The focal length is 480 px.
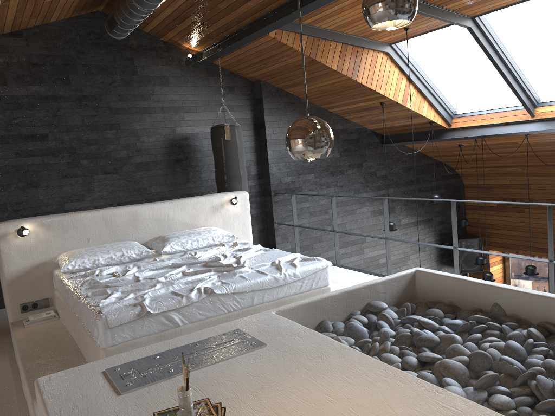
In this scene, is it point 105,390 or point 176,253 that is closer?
point 105,390

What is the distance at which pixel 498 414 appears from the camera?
1617 mm

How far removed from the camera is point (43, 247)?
449 cm

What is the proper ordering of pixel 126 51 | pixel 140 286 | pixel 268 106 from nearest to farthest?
1. pixel 140 286
2. pixel 126 51
3. pixel 268 106

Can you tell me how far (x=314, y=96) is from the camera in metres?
7.38

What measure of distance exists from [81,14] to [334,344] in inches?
214

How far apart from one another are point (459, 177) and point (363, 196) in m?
4.86

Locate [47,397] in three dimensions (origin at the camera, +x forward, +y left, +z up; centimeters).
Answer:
(203, 97, -80)

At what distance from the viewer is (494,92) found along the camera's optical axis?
661 cm

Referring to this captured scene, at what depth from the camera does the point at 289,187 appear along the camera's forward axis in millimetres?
7557

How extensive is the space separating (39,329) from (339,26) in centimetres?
468

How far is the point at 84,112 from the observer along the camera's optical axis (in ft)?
19.7

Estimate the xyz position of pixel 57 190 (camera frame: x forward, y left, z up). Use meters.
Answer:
(5.88, 2.69, 0.20)

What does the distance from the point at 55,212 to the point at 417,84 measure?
522cm

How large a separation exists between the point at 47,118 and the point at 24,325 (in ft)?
8.72

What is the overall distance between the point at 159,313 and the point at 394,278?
64.1 inches

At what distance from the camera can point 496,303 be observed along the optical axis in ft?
9.79

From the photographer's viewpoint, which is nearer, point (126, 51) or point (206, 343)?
point (206, 343)

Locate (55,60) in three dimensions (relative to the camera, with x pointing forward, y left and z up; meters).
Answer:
(5.80, 2.69, 1.77)

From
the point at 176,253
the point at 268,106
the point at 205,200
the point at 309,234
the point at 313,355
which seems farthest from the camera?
the point at 309,234

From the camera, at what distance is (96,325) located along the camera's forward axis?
2950 mm

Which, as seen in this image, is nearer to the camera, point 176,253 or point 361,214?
point 176,253

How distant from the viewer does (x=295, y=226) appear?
23.2 feet
